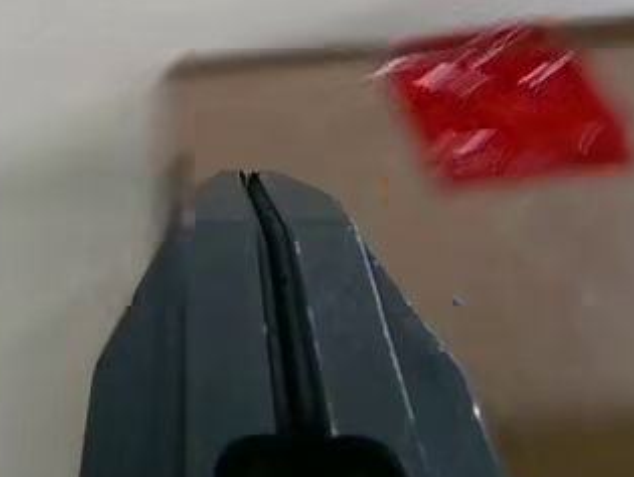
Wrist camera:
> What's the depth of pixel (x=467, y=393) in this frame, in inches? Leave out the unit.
2.5
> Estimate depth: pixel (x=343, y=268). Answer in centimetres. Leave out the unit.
7.1
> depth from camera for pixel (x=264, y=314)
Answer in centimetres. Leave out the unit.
6.6
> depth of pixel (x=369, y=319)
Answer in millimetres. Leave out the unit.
67
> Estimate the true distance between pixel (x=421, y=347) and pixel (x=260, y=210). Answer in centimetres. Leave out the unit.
2.1
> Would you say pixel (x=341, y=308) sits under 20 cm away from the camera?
yes
